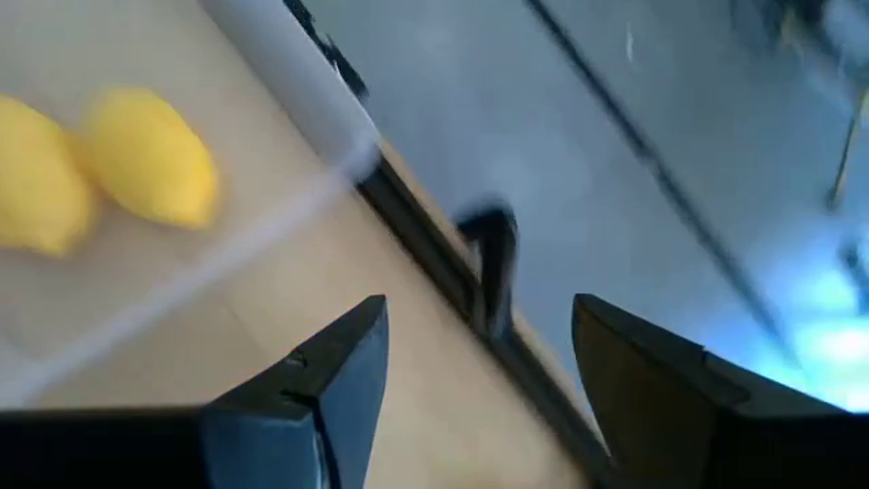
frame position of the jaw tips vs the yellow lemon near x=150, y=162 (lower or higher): Lower.
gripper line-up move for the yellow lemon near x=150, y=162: Left 132 mm; up 22 mm.
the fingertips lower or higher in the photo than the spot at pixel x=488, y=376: Higher.
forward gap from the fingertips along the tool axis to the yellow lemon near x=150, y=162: 91 mm.
